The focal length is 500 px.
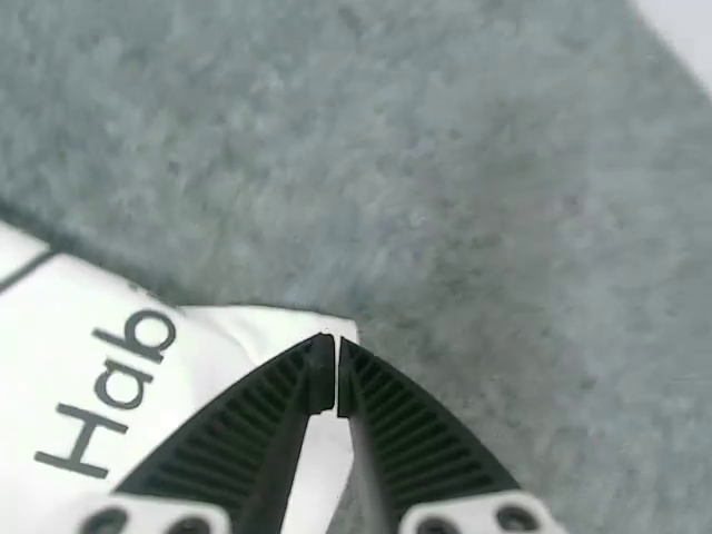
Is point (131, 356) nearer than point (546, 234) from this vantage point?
Yes

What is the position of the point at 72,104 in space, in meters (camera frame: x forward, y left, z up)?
(0.142, 0.083, 0.046)

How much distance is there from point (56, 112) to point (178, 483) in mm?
113

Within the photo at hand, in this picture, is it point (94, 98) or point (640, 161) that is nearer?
point (94, 98)

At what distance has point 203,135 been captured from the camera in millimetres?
154

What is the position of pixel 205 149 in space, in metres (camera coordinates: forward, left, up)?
(0.154, 0.050, 0.036)

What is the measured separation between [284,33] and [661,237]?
0.179 m

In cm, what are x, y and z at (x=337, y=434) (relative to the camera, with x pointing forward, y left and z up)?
(16.5, 1.0, -5.5)

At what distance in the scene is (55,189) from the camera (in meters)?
0.140

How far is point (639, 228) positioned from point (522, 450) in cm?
10.7

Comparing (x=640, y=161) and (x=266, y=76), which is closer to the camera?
(x=266, y=76)

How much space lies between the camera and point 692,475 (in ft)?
0.757

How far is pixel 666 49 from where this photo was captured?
22.3 centimetres

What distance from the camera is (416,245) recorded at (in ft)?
0.591

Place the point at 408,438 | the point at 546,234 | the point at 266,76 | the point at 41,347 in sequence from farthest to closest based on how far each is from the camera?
the point at 546,234 > the point at 266,76 > the point at 41,347 > the point at 408,438

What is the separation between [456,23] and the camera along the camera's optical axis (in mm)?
185

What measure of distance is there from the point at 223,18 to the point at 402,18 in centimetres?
6.2

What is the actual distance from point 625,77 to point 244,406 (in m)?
0.208

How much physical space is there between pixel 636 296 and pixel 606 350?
2.8cm

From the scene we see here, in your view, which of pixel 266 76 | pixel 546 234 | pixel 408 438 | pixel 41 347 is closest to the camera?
pixel 408 438

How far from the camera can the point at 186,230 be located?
0.501 ft

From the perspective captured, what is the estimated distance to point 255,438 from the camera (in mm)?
93

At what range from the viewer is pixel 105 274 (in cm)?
14.4
